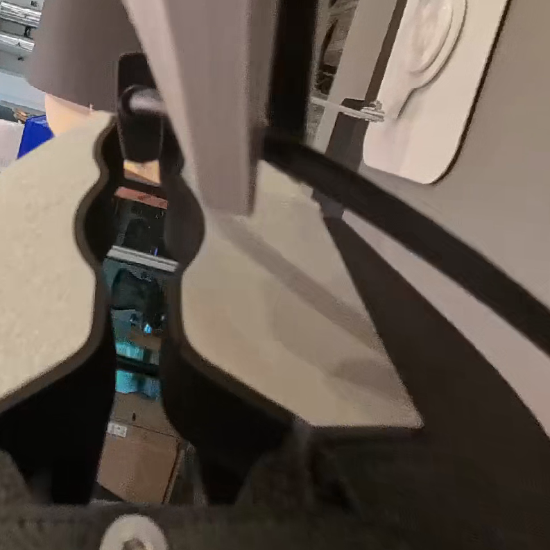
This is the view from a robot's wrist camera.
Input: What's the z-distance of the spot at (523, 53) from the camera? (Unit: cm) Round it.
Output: 36 centimeters
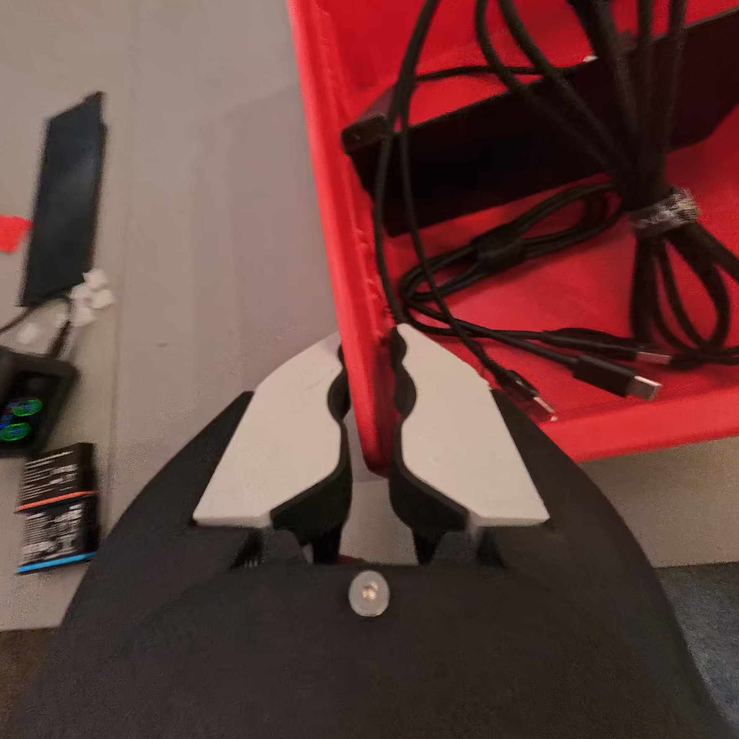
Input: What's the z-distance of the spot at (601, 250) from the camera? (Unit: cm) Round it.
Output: 19 centimeters
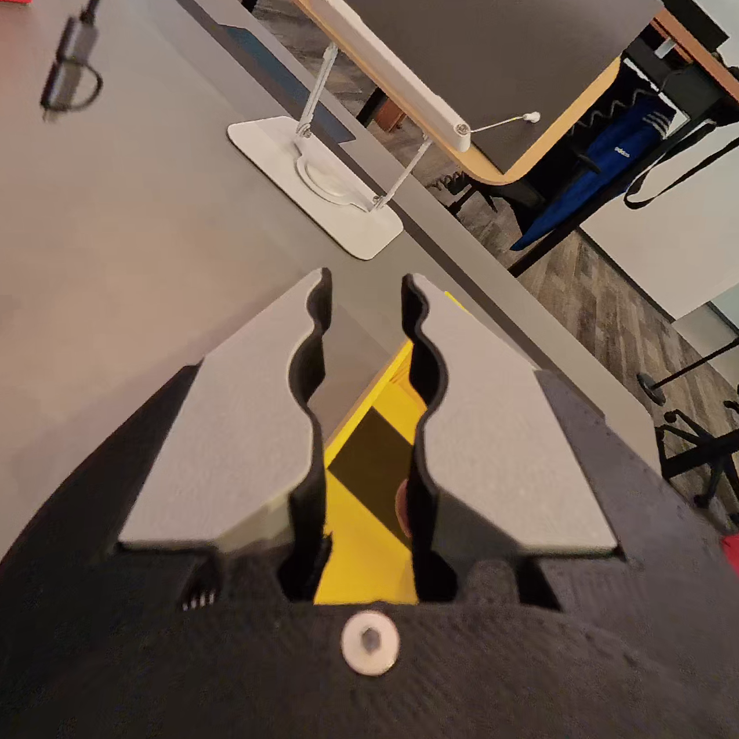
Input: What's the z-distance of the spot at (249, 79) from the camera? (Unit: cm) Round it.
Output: 62 centimeters
